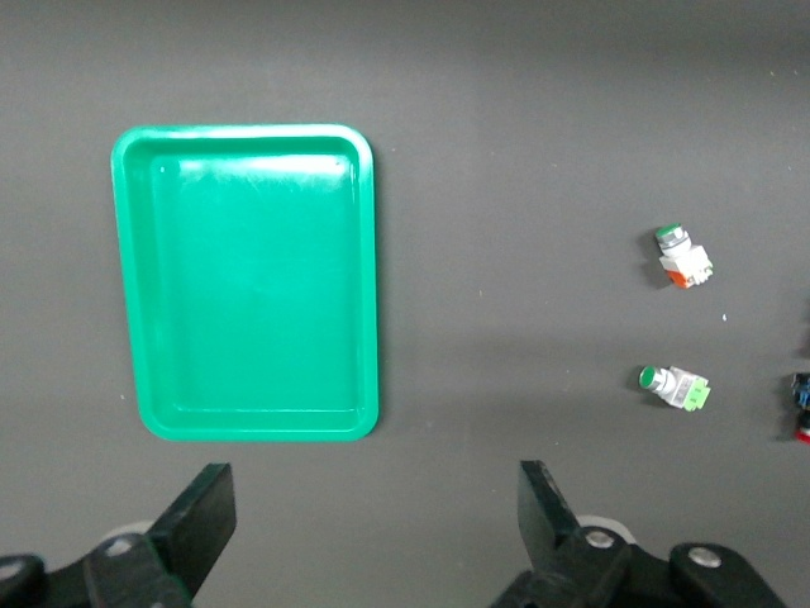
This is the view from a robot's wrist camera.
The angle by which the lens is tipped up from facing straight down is 10 deg.
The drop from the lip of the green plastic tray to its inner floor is 2.9 cm.
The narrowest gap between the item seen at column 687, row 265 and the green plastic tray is 28.8 cm.
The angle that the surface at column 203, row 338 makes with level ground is 0 deg.
